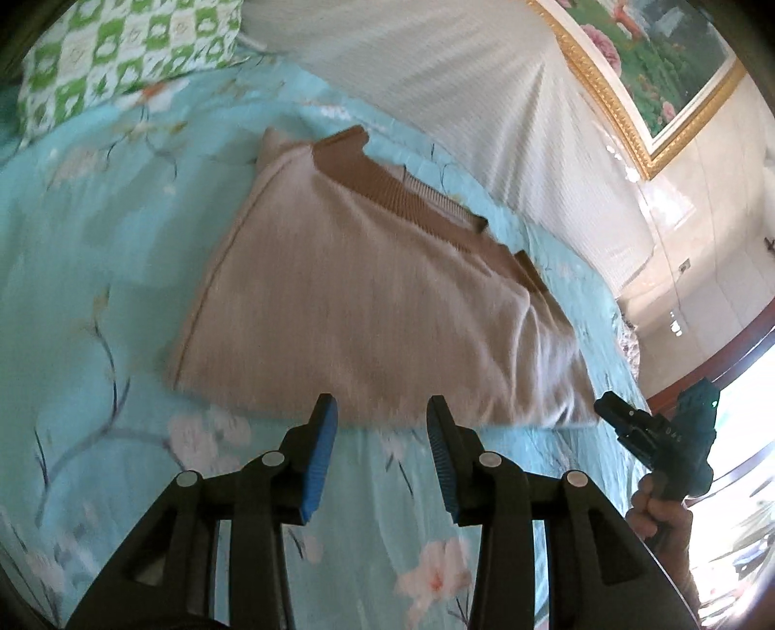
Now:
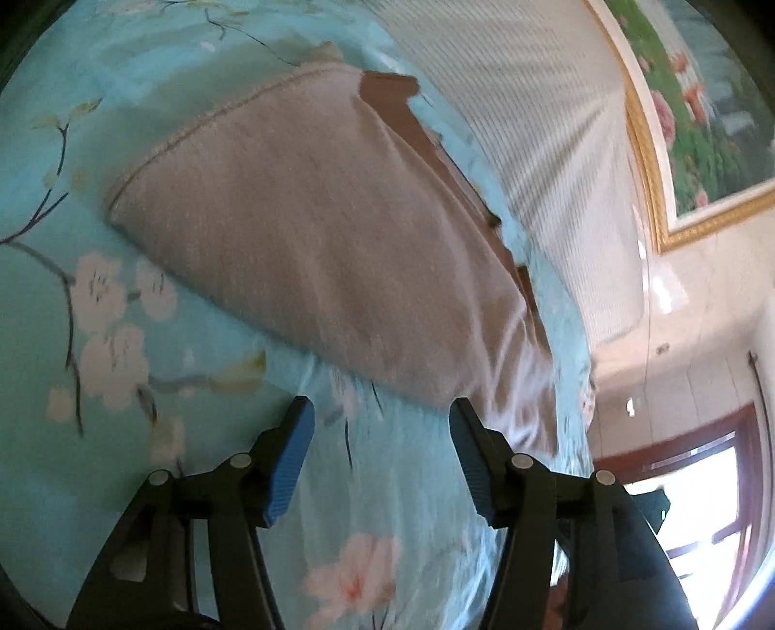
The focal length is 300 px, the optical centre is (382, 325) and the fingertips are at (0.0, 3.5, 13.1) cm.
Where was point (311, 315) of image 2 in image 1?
[349, 406]
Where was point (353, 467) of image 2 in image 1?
[414, 495]
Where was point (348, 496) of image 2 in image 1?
[415, 517]
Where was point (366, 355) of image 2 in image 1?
[398, 410]
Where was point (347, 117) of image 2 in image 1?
[318, 218]
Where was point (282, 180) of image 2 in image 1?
[289, 304]
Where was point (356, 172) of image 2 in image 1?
[343, 265]
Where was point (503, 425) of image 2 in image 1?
[531, 420]
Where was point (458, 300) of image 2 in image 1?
[461, 337]
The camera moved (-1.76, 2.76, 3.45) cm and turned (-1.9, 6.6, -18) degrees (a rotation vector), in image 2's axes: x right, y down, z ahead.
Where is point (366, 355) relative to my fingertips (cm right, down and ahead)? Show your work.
Same point in image 1: (398, 410)
Lens distortion: too large to triangulate
Estimated depth ≈ 13.8 cm
Right of the camera = (x - centre x) · depth / focal length = (366 - 382) · 13.8 / 300 = -0.7 cm
Down from the camera = (y - centre y) · depth / focal length = (355 - 325) · 13.8 / 300 = 1.4 cm
From the fingertips = (right, down, depth) - fingertips = (-0.7, 1.4, 13.8) - (0.0, 3.5, 13.1) = (-0.7, -2.1, 0.7) cm
Between the fingers? maybe
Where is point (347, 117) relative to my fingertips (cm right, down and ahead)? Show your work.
Same point in image 1: (318, 218)
Lens distortion: too large to triangulate
Estimated depth ≈ 15.4 cm
Right of the camera ≈ -2.2 cm
Down from the camera ≈ -13.0 cm
From the fingertips = (right, down, depth) - fingertips = (-2.2, -13.0, 15.4) - (0.0, 3.5, 13.1) = (-2.2, -16.5, 2.3) cm
Between the fingers? no
